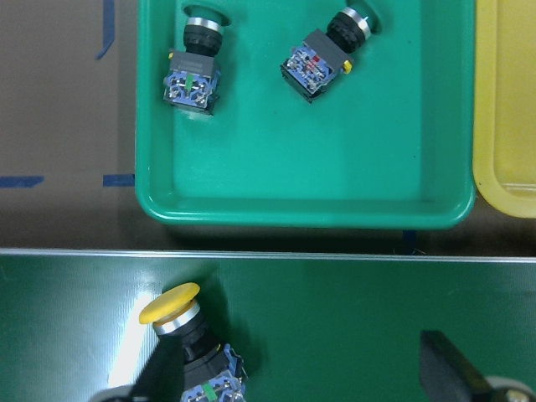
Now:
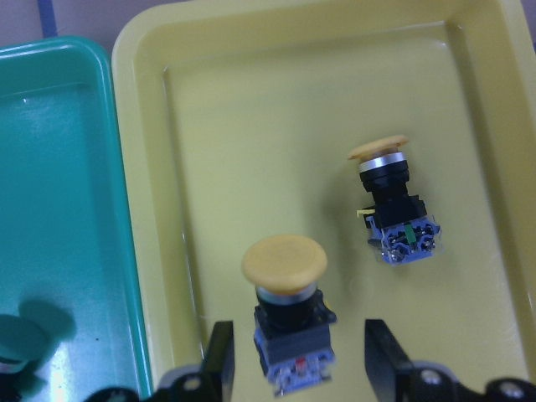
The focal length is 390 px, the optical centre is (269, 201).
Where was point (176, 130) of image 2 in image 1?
out of view
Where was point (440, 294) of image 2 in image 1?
out of view
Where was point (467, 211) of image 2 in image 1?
out of view
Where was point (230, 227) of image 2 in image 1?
out of view
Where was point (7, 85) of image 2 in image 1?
out of view
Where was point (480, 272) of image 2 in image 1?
out of view
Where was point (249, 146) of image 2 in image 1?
out of view
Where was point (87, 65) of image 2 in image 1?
out of view
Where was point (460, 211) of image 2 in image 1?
out of view
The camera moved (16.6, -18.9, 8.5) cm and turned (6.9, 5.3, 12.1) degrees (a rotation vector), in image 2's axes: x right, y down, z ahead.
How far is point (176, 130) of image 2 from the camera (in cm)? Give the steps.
Match in image 1: out of view, so can't triangulate
Depth ≈ 25.8 cm
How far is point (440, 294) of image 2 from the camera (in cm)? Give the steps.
Match in image 1: out of view, so can't triangulate
Depth ≈ 25.1 cm
